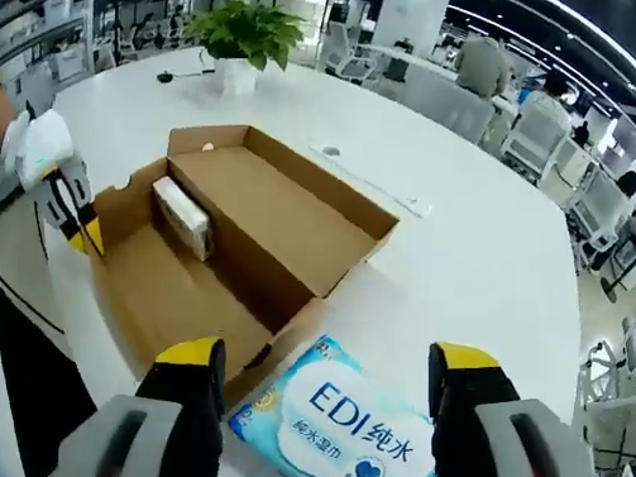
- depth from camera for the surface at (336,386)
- Maybe 15.0 centimeters.
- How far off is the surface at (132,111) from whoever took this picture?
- Approximately 61.4 centimeters.
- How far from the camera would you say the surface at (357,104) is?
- Its depth is about 86.4 centimeters.
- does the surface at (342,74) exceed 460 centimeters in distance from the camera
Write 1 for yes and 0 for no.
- 0
